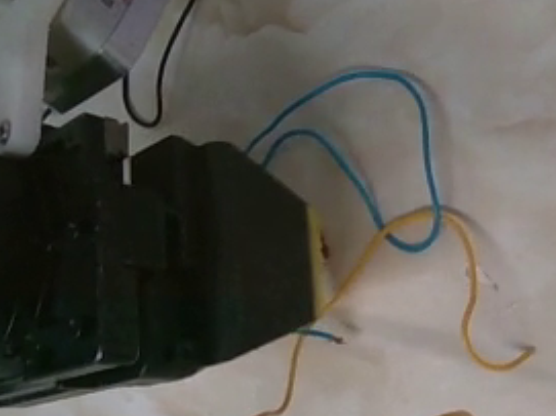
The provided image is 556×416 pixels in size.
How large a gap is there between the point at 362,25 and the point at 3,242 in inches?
5.39

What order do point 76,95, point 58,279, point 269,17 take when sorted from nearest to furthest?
point 58,279, point 76,95, point 269,17

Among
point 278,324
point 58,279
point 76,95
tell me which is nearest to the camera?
point 58,279

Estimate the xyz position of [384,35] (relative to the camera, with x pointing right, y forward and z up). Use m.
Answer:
(0.035, 0.267, 0.055)

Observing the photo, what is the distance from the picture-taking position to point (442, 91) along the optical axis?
253 millimetres

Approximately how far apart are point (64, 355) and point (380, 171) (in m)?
0.12

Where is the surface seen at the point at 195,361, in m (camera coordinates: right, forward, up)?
(-0.020, 0.206, -0.039)

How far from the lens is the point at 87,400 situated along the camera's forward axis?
350mm

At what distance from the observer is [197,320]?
21.0cm

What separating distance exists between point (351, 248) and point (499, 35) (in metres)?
0.08

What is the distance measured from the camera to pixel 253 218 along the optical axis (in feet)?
0.73

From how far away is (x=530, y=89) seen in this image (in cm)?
23.5

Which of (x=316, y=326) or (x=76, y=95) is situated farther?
(x=316, y=326)

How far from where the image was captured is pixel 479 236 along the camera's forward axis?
0.24m

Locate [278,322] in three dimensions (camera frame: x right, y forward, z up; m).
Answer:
(0.000, 0.221, -0.031)

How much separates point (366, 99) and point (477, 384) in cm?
10.0

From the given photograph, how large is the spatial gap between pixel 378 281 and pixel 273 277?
5.3 cm

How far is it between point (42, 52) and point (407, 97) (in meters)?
0.11

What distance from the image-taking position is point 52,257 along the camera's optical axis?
19.7 centimetres

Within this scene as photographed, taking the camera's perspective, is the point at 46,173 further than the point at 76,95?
No

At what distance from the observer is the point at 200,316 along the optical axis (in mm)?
210

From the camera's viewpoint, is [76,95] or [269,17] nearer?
[76,95]

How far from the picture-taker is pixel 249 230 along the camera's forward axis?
0.22 metres
